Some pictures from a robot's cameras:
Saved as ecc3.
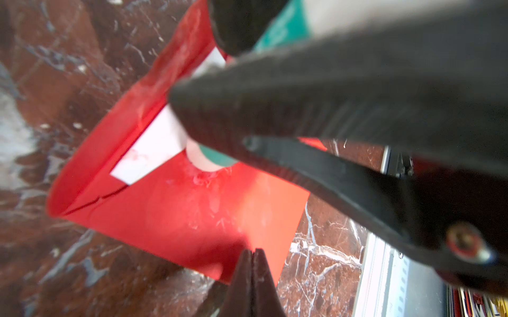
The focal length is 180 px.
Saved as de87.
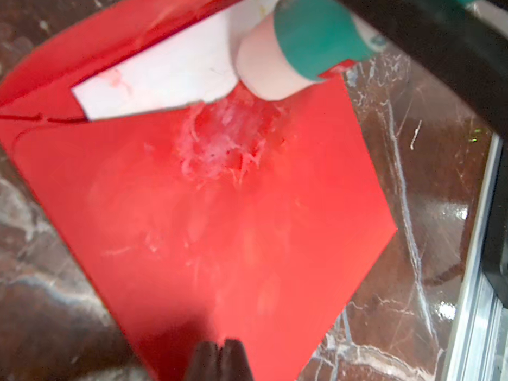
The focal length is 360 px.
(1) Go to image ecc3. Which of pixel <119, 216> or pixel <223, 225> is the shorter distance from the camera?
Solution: pixel <119, 216>
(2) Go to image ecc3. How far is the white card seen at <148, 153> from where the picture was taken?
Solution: 7.4 cm
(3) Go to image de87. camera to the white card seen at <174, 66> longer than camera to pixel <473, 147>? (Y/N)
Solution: N
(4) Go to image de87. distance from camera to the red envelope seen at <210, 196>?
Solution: 10.1 cm
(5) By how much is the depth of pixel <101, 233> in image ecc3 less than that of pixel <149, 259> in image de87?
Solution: 2.5 cm
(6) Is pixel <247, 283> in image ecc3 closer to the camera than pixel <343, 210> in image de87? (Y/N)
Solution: Y
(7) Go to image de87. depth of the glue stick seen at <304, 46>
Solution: 8.5 cm
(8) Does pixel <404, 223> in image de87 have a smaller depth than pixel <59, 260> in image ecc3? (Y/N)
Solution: N
